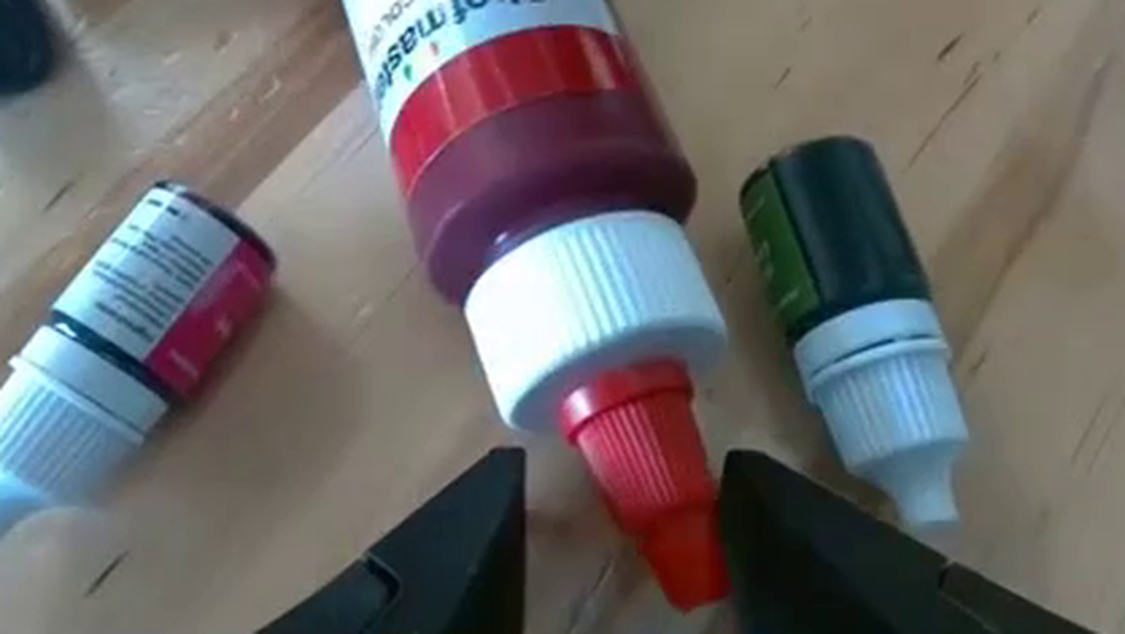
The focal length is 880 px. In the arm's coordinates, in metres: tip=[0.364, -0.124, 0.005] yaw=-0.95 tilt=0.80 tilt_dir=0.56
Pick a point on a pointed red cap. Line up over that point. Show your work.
Pointed red cap: at (651, 459)
Spot straight below the gripper: (639, 496)
Offset right in the picture ≈ -0.001 m
Offset up in the picture ≈ -0.002 m
Picture right, in the arm's axes = (cos(yaw), sin(yaw)) = (cos(-0.95), sin(-0.95)) = (0.582, -0.813)
Picture up, in the arm's axes = (-sin(yaw), cos(yaw)) = (0.813, 0.582)
Move = offset right × picture right + offset up × picture up = -0.001 × (0.582, -0.813) + (-0.002) × (0.813, 0.582) = (-0.002, 0.000) m
New position = tip + move = (0.364, -0.124) + (-0.002, 0.000) = (0.362, -0.124) m
Distance to move = √((-0.002)² + 0.000²) = 0.002 m
Lined up before moving (within 0.02 m)? 0.002 < 0.02, so yes
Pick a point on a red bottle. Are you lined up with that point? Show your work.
Red bottle: at (497, 95)
Spot straight below the gripper: (639, 496)
Offset right in the picture ≈ -0.019 m
Offset up in the picture ≈ 0.037 m
Picture right, in the arm's axes = (cos(yaw), sin(yaw)) = (cos(-0.95), sin(-0.95)) = (0.582, -0.813)
Picture up, in the arm's axes = (-sin(yaw), cos(yaw)) = (0.813, 0.582)
Move = offset right × picture right + offset up × picture up = -0.019 × (0.582, -0.813) + 0.037 × (0.813, 0.582) = (0.019, 0.037) m
New position = tip + move = (0.364, -0.124) + (0.019, 0.037) = (0.383, -0.087) m
Distance to move = √(0.019² + 0.037²) = 0.042 m
Lined up (within 0.02 m)? 0.042 ≥ 0.02, so no
